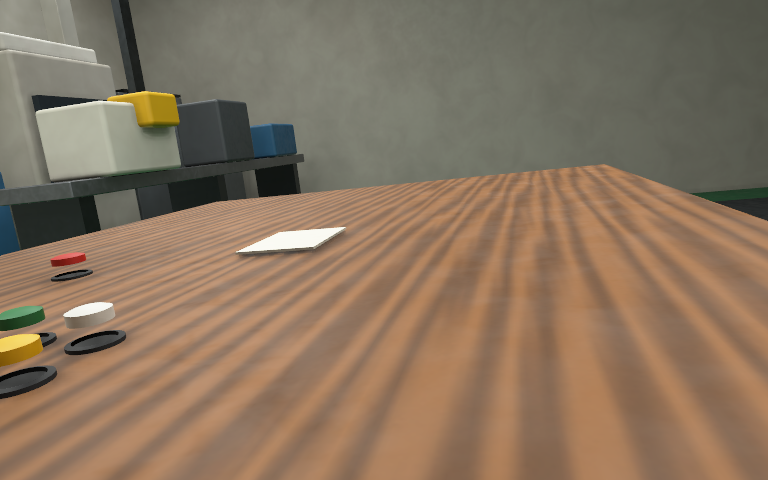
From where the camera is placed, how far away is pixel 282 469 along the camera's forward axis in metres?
0.193

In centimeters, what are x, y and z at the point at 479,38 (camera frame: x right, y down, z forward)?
(113.6, -239.8, 625.2)

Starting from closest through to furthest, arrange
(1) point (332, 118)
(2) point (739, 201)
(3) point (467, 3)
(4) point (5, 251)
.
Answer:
(4) point (5, 251)
(2) point (739, 201)
(3) point (467, 3)
(1) point (332, 118)

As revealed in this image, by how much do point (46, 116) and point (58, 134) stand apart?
0.424 feet

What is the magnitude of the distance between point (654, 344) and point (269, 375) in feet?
0.644

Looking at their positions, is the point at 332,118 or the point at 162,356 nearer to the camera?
the point at 162,356

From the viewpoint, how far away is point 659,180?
612.5 cm

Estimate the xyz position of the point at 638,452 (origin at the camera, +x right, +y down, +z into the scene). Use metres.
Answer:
(0.087, 0.072, 0.179)

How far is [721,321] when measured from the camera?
0.279 m

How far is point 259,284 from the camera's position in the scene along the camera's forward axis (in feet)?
1.576

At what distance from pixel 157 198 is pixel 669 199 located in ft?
19.613

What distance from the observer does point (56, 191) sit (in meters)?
3.007

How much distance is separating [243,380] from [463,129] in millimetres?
6480

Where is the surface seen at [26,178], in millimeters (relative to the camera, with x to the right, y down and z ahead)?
(-2848, -490, 4185)

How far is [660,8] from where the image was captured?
5.777 m

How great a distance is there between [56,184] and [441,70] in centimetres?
462.7

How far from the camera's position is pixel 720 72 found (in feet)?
18.937

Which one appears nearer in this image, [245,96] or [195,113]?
[195,113]

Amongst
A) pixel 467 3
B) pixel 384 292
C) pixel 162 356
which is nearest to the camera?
pixel 162 356

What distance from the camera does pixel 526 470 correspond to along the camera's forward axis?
0.176 meters

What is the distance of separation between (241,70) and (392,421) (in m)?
7.408

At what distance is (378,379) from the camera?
25.8cm

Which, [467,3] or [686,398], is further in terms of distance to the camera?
[467,3]
